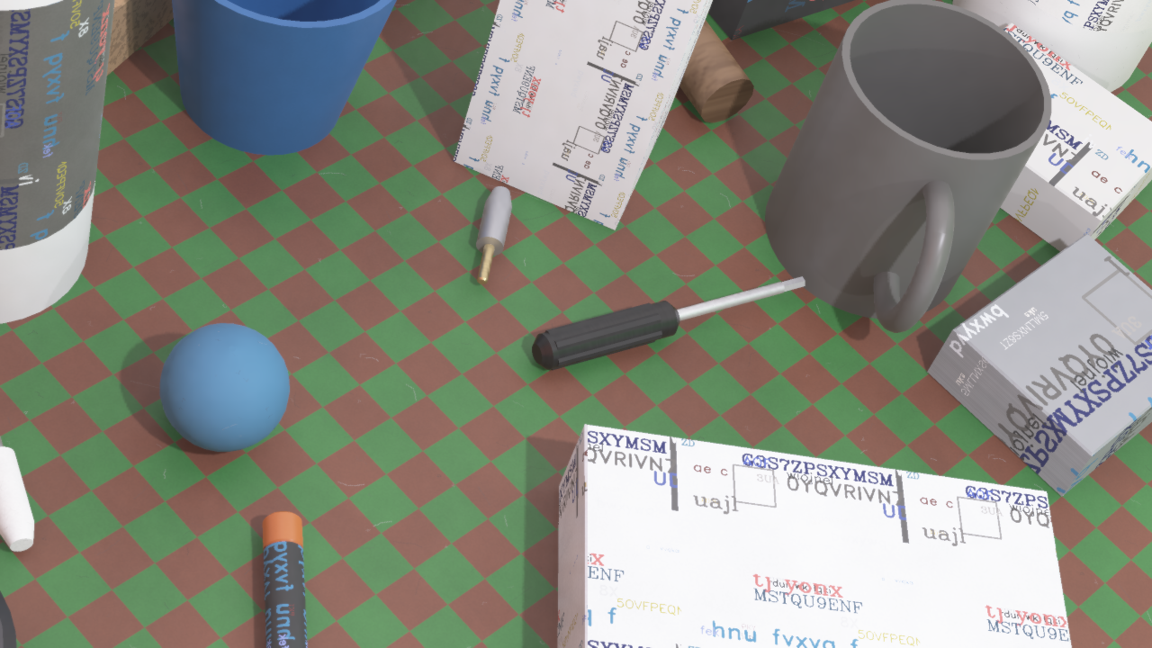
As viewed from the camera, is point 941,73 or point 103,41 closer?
point 103,41

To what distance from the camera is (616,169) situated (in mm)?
822

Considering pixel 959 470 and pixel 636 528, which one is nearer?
pixel 636 528

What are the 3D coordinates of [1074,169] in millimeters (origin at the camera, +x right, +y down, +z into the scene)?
(202, -63, 890)

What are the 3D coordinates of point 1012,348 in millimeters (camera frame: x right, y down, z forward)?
(163, 9, 819)

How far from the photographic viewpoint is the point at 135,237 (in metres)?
0.789

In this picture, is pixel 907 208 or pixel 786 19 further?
pixel 786 19

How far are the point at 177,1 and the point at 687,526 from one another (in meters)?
0.262

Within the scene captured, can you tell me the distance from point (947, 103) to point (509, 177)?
17.5cm

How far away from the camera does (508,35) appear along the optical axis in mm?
793

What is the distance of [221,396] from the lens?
0.710m

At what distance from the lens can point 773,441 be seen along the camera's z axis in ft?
2.628

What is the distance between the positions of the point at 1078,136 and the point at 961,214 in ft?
0.400

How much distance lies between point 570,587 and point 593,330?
0.113 m

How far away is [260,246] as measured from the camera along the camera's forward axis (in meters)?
0.800

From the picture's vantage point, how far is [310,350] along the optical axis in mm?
776

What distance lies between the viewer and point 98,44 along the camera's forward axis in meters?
0.679

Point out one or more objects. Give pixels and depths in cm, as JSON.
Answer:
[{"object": "ball", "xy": [224, 387], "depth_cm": 71.0}, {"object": "plug", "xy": [493, 229], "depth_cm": 81.8}]
